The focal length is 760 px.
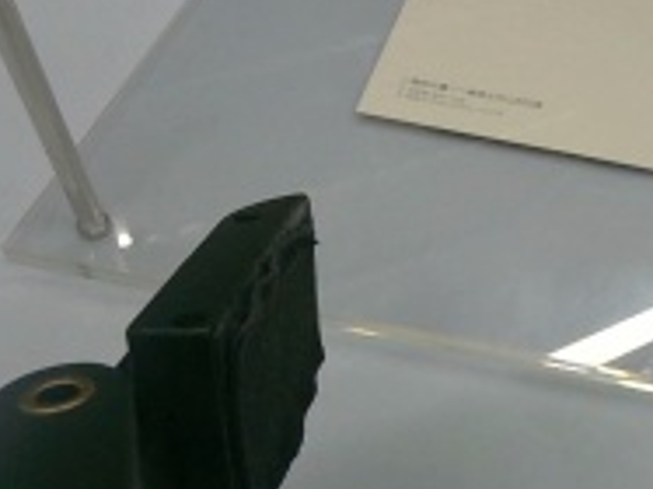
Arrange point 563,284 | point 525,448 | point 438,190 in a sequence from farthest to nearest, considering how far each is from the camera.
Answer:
point 438,190, point 563,284, point 525,448

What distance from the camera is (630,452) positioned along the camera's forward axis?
0.492 ft

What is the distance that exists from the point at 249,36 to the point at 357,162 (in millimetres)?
67

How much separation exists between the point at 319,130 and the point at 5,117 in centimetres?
8.6

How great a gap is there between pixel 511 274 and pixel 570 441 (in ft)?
0.15

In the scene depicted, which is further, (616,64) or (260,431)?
(616,64)

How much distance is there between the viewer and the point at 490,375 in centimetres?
16.5

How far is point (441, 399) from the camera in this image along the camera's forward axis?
0.16 m

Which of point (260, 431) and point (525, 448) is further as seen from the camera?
point (525, 448)

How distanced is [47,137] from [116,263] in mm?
34

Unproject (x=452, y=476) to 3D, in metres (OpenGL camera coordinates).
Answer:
(0.026, -0.047, -0.151)

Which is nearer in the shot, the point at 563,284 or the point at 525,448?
the point at 525,448

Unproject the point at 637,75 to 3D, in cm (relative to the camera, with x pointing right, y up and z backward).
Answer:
(9.9, 5.5, -23.1)

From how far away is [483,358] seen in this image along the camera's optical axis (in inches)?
6.64

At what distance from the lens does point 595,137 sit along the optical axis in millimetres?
214

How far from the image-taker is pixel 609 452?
15.0 centimetres

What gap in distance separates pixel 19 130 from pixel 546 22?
0.16m

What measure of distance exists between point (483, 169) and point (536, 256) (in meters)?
0.03

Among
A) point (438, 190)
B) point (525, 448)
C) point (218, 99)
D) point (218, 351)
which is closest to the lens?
point (218, 351)

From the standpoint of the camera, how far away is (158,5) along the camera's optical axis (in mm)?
266

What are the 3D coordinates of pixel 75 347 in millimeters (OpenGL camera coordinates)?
(-54, -23, -179)

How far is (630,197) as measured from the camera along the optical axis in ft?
0.65

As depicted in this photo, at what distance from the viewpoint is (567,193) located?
201mm
